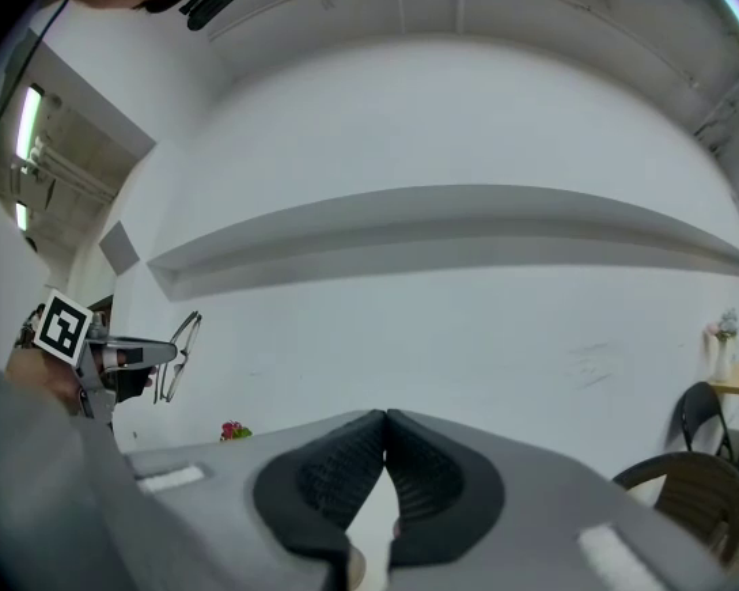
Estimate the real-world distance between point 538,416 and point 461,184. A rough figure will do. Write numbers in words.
Sixty-six centimetres
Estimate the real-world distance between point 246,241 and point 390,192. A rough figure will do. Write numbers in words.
Fifty-two centimetres
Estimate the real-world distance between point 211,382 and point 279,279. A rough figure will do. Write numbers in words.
Forty-nine centimetres
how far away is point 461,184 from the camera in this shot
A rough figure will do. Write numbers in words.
Forty-four centimetres
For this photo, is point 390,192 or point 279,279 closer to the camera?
Point 390,192
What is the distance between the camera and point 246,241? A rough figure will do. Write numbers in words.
Sixty-seven centimetres
